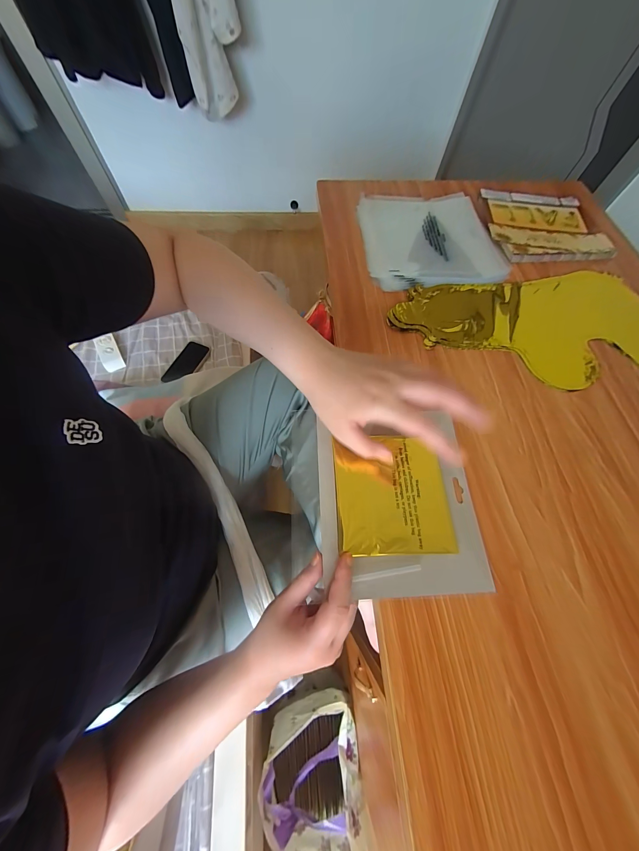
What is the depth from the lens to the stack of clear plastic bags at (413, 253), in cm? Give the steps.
Edges: (367, 268), (505, 257)
True size across the line of sight: about 23.1 cm
Size in the image = sqrt((505 - 367)^2 + (268 - 257)^2) = 138 px
Focal length: about 270 px
Depth = focal length * true size / size in the image = 270 * 23.1 / 138 = 45.2 cm
